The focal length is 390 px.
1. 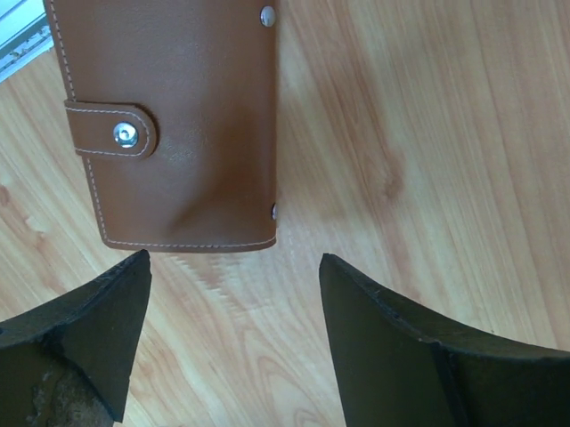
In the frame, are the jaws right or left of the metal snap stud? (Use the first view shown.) Right
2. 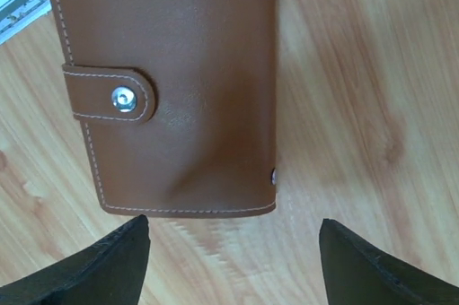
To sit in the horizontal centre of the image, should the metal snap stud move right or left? Right
